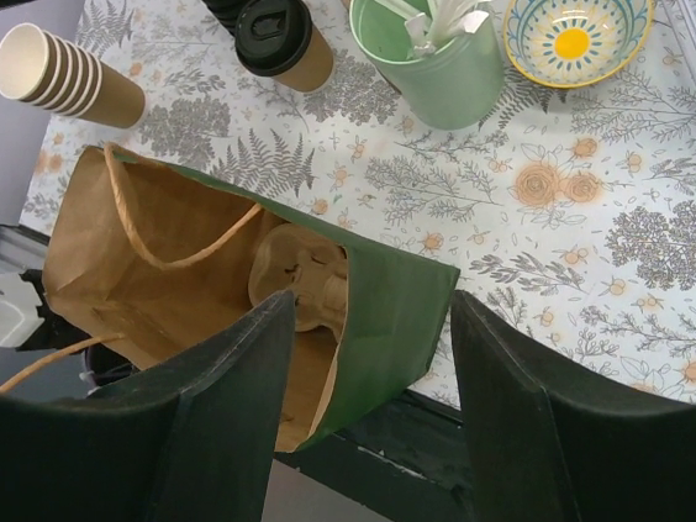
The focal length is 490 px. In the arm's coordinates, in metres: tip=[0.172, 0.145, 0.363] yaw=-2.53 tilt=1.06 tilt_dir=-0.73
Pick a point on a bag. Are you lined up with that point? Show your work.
Bag: pixel (126, 272)
Going straight down, the gripper lands at: (509, 307)
Error right in the picture ≈ -0.257 m
Error up in the picture ≈ 0.025 m
Picture right, in the arm's axes = (cos(yaw), sin(yaw)) = (cos(-2.53), sin(-2.53)) = (-0.819, -0.574)
Picture up, in the arm's axes = (-sin(yaw), cos(yaw)) = (0.574, -0.819)
Move = error right × picture right + error up × picture up = -0.257 × (-0.819, -0.574) + 0.025 × (0.574, -0.819) = (0.225, 0.127) m
New position = tip + move = (0.172, 0.145) + (0.225, 0.127) = (0.397, 0.272) m
Distance to move = √(0.225² + 0.127²) = 0.258 m
Lined up (within 0.02 m)? 0.258 ≥ 0.02, so no
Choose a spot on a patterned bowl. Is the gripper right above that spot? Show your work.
Patterned bowl: pixel (579, 17)
Going straight down, the gripper lands at: (509, 307)
Error right in the picture ≈ 0.079 m
Error up in the picture ≈ 0.275 m
Picture right, in the arm's axes = (cos(yaw), sin(yaw)) = (cos(-2.53), sin(-2.53)) = (-0.819, -0.574)
Picture up, in the arm's axes = (-sin(yaw), cos(yaw)) = (0.574, -0.819)
Move = error right × picture right + error up × picture up = 0.079 × (-0.819, -0.574) + 0.275 × (0.574, -0.819) = (0.093, -0.271) m
New position = tip + move = (0.172, 0.145) + (0.093, -0.271) = (0.265, -0.126) m
Distance to move = √(0.093² + (-0.271)²) = 0.287 m
Lined up (within 0.02 m)? 0.287 ≥ 0.02, so no
